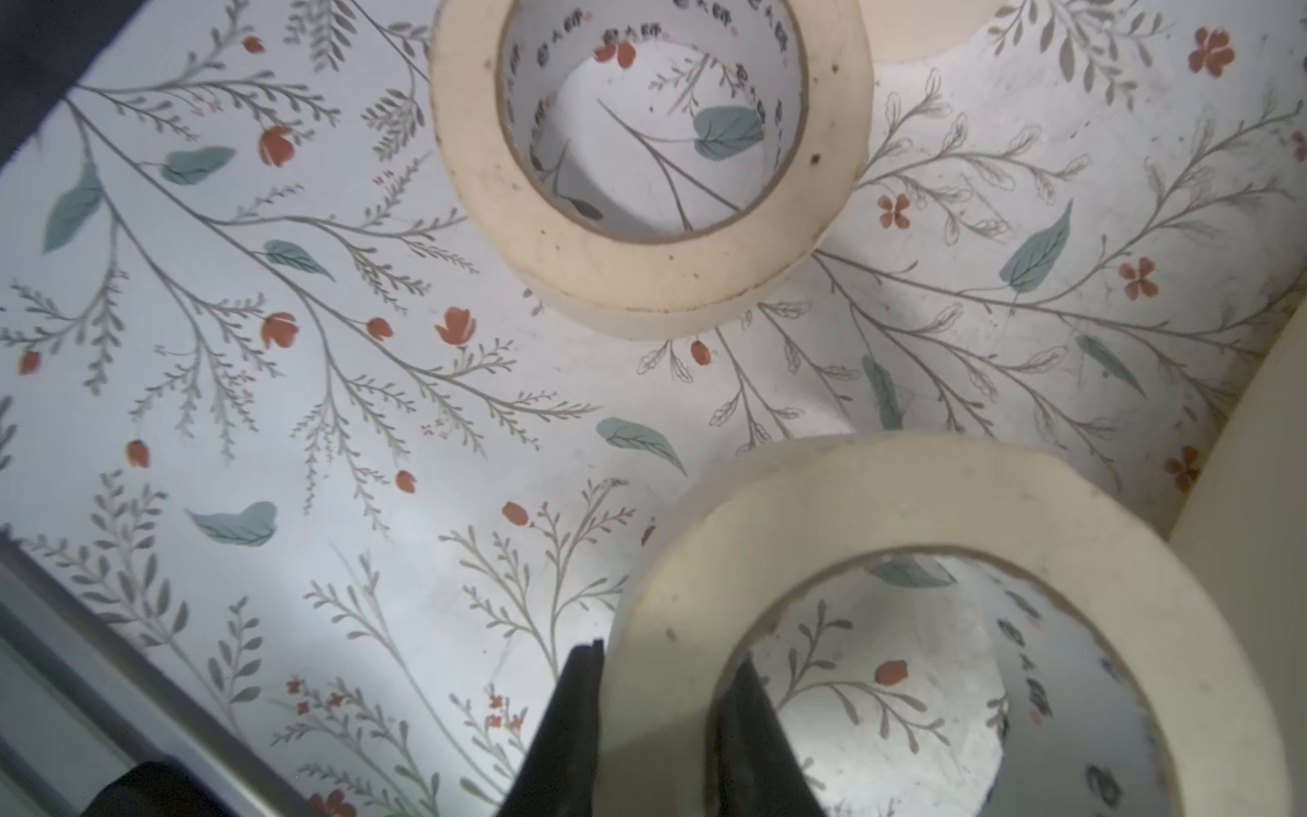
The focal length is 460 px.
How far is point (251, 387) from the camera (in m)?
0.149
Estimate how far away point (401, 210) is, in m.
0.152
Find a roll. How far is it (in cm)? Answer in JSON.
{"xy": [655, 188], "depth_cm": 15.4}
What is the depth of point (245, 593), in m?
0.148
